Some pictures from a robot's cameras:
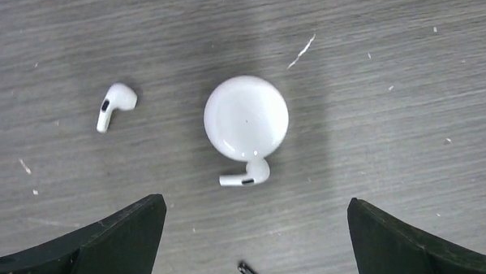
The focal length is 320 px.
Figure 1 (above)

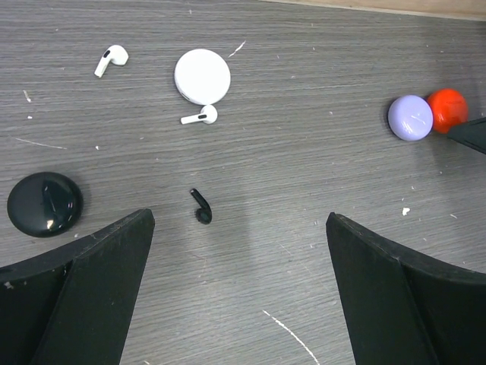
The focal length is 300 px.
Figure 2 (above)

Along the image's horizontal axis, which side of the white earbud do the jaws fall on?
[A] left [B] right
[B]
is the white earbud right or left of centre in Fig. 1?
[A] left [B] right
[A]
